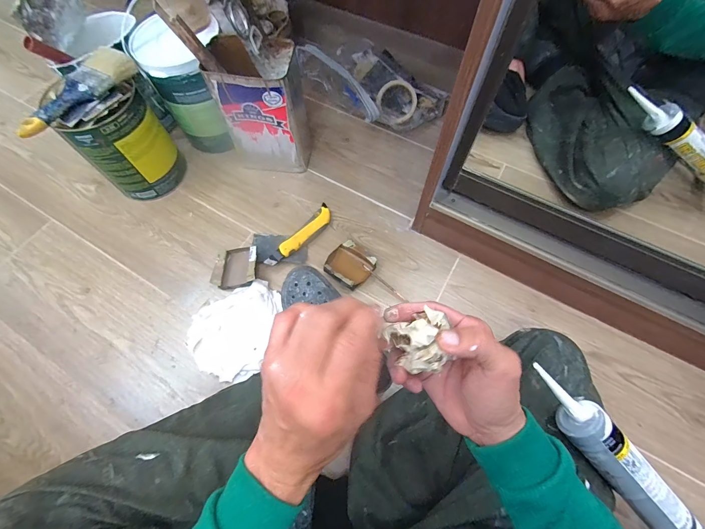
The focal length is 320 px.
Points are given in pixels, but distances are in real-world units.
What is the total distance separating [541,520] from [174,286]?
65.2 cm

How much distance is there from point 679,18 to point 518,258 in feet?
1.743

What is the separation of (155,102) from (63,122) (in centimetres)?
22.6

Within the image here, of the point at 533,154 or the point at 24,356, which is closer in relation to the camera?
the point at 24,356

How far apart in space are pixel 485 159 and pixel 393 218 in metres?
0.281

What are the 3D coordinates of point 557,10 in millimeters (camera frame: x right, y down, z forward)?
(498, -616, 768)

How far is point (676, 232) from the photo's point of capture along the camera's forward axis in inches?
26.98

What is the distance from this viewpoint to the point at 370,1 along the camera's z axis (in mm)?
950

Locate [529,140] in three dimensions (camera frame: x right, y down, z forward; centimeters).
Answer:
(43.3, -30.2, 77.3)

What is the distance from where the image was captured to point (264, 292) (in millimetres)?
605

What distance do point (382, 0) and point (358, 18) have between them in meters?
0.090

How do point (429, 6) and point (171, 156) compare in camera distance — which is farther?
point (429, 6)

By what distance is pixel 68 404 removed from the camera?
1.807 ft

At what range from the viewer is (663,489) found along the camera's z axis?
379mm

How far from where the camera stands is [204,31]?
60.6cm

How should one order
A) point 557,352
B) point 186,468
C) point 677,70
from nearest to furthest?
point 186,468, point 557,352, point 677,70

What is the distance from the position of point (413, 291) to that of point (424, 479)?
302 mm

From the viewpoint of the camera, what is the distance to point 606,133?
62.6 centimetres

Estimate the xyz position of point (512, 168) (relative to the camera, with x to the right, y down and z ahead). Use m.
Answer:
(0.375, -0.225, 0.741)

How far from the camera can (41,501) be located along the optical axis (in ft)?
0.959

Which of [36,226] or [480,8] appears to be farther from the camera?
[36,226]

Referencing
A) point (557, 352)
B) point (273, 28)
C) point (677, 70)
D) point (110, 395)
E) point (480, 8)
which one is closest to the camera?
point (480, 8)

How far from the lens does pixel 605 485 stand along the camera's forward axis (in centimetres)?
39.4
